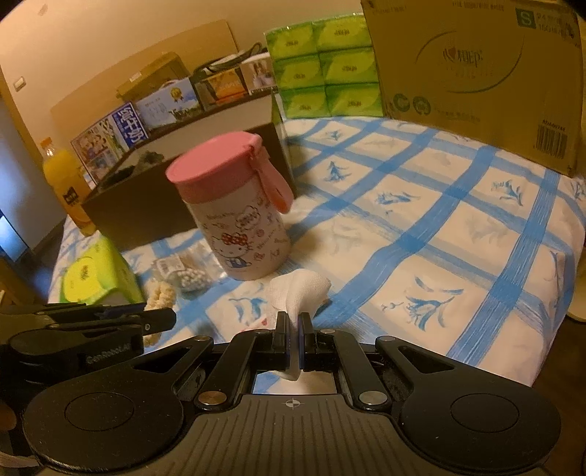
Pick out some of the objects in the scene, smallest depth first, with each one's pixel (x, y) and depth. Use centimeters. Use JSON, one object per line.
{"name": "pink hello kitty cup", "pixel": [229, 183], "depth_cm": 22.3}
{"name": "green yellow box", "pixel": [101, 275], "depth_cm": 24.8}
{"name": "clear plastic bag", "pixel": [192, 269], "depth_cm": 30.1}
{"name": "brown open box", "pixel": [143, 208], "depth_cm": 36.4}
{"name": "green tissue pack", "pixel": [351, 31], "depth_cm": 41.7}
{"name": "green tissue pack", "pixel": [358, 65], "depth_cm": 46.8}
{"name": "green yellow box", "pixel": [282, 43], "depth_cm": 50.7}
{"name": "green tissue pack", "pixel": [363, 99], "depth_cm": 51.9}
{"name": "green yellow box", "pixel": [305, 71], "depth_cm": 53.9}
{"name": "green yellow box", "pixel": [310, 102], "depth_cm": 59.1}
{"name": "small cardboard box", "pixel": [257, 71], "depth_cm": 62.7}
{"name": "small cardboard box", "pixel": [102, 145], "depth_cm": 78.1}
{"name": "small cardboard box", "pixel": [176, 101], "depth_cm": 81.0}
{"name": "small cardboard box", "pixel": [169, 66], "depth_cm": 120.8}

